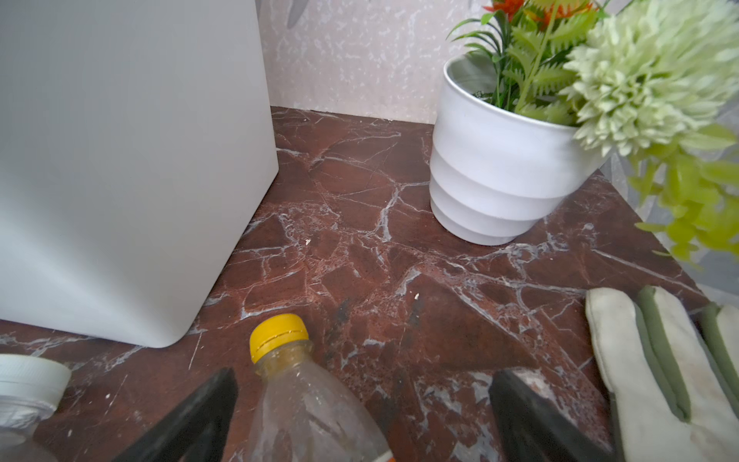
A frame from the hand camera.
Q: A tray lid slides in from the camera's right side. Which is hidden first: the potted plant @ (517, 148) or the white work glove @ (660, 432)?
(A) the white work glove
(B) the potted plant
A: (A)
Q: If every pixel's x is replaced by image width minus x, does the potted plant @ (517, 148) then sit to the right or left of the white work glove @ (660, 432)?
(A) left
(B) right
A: (B)
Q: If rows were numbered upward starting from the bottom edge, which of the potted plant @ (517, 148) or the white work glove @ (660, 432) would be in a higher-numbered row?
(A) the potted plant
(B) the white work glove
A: (A)
